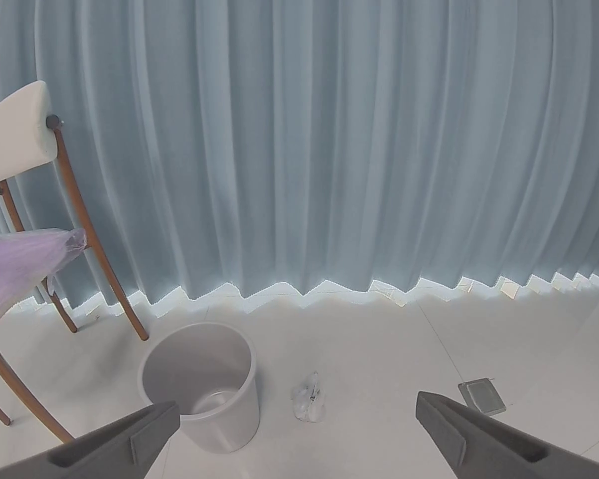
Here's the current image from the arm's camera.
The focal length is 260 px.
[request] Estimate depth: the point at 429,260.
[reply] Roughly 90.8 cm.
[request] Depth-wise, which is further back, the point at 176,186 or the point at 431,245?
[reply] The point at 431,245.
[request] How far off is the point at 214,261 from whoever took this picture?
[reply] Roughly 90.6 cm.
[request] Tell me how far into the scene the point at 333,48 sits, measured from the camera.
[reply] Roughly 61.8 cm.
